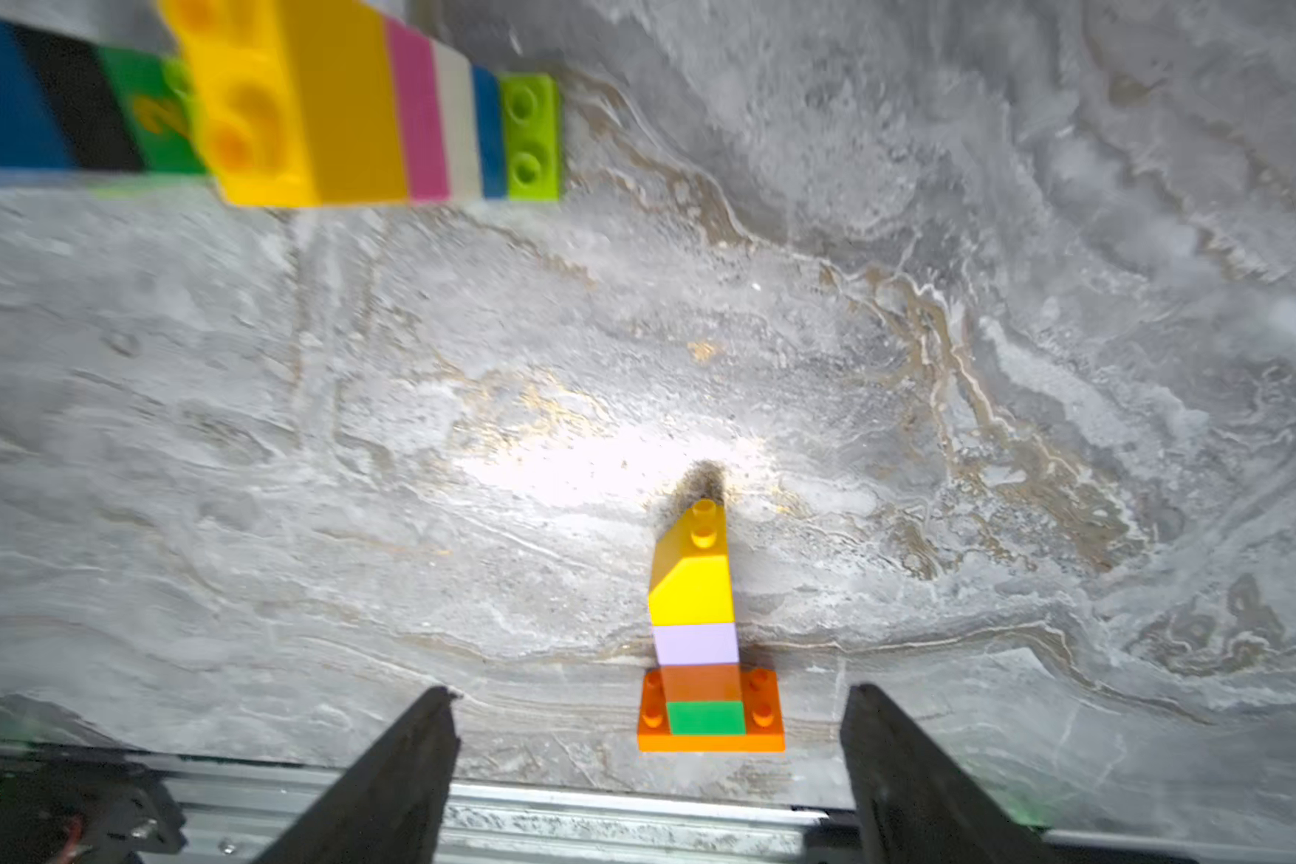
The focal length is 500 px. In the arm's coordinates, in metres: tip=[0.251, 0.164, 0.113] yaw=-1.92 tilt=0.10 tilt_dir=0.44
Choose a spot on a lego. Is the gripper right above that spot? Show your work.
Lego: at (689, 588)
Going straight down, the gripper lands at: (679, 455)
Offset right in the image ≈ 0.006 m
Offset up in the image ≈ -0.036 m
Image right, in the arm's axes = (cos(yaw), sin(yaw)) = (cos(-1.92), sin(-1.92)) = (-0.342, -0.940)
Image up, in the arm's axes = (-sin(yaw), cos(yaw)) = (0.940, -0.342)
Move = offset right × image right + offset up × image up = 0.006 × (-0.342, -0.940) + (-0.036) × (0.940, -0.342) = (-0.036, 0.007) m
Goal = tip + move = (0.251, 0.164) + (-0.036, 0.007) = (0.215, 0.171) m
Length of the move = √((-0.036)² + 0.007²) = 0.037 m
Lined up (within 0.02 m)? 0.037 ≥ 0.02, so no
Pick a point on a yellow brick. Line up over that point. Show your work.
Yellow brick: at (290, 69)
Going straight down, the gripper lands at: (679, 455)
Offset right in the image ≈ -0.056 m
Offset up in the image ≈ 0.102 m
Image right, in the arm's axes = (cos(yaw), sin(yaw)) = (cos(-1.92), sin(-1.92)) = (-0.342, -0.940)
Image up, in the arm's axes = (-sin(yaw), cos(yaw)) = (0.940, -0.342)
Move = offset right × image right + offset up × image up = -0.056 × (-0.342, -0.940) + 0.102 × (0.940, -0.342) = (0.115, 0.018) m
Goal = tip + move = (0.251, 0.164) + (0.115, 0.018) = (0.366, 0.182) m
Length of the move = √(0.115² + 0.018²) = 0.116 m
Lined up to begin with (within 0.02 m)? 0.116 ≥ 0.02, so no
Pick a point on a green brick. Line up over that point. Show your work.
Green brick: at (699, 718)
Going straight down, the gripper lands at: (679, 455)
Offset right in the image ≈ 0.012 m
Offset up in the image ≈ -0.100 m
Image right, in the arm's axes = (cos(yaw), sin(yaw)) = (cos(-1.92), sin(-1.92)) = (-0.342, -0.940)
Image up, in the arm's axes = (-sin(yaw), cos(yaw)) = (0.940, -0.342)
Move = offset right × image right + offset up × image up = 0.012 × (-0.342, -0.940) + (-0.100) × (0.940, -0.342) = (-0.098, 0.023) m
Goal = tip + move = (0.251, 0.164) + (-0.098, 0.023) = (0.153, 0.187) m
Length of the move = √((-0.098)² + 0.023²) = 0.101 m
Lined up to begin with (within 0.02 m)? 0.101 ≥ 0.02, so no
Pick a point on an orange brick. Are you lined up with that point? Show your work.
Orange brick: at (763, 740)
Going straight down, the gripper lands at: (679, 455)
Offset right in the image ≈ 0.039 m
Offset up in the image ≈ -0.109 m
Image right, in the arm's axes = (cos(yaw), sin(yaw)) = (cos(-1.92), sin(-1.92)) = (-0.342, -0.940)
Image up, in the arm's axes = (-sin(yaw), cos(yaw)) = (0.940, -0.342)
Move = offset right × image right + offset up × image up = 0.039 × (-0.342, -0.940) + (-0.109) × (0.940, -0.342) = (-0.116, 0.001) m
Goal = tip + move = (0.251, 0.164) + (-0.116, 0.001) = (0.135, 0.165) m
Length of the move = √((-0.116)² + 0.001²) = 0.116 m
Lined up (within 0.02 m)? 0.116 ≥ 0.02, so no
